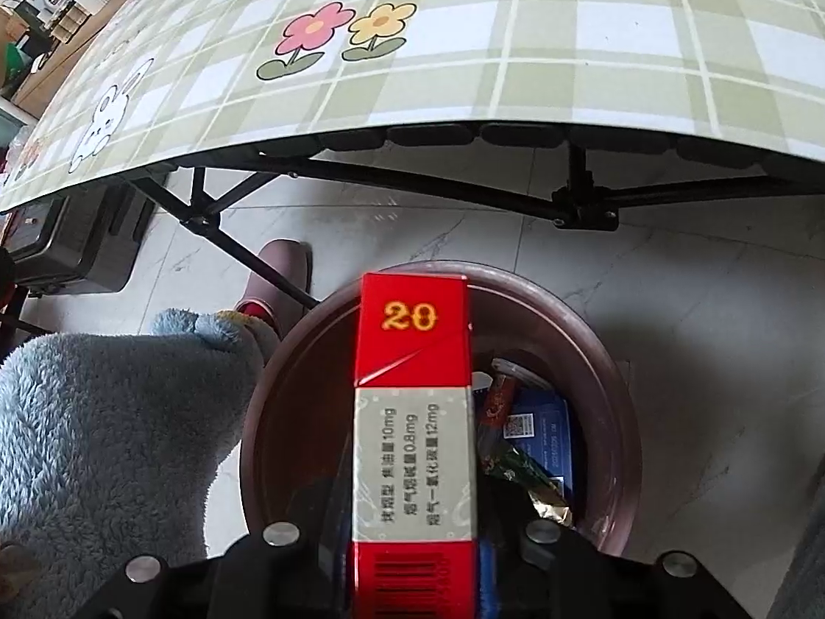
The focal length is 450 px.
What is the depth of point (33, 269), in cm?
87.4
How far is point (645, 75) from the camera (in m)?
0.106
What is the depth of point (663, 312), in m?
0.534
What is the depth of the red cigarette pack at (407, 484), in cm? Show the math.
Physical size ≈ 2.3 cm
Endpoints: (352, 484), (476, 484)
Size in the image = 476 - 352 = 124 px
Depth = focal length · physical size / size in the image = 450 · 2.3 / 124 = 8.3 cm
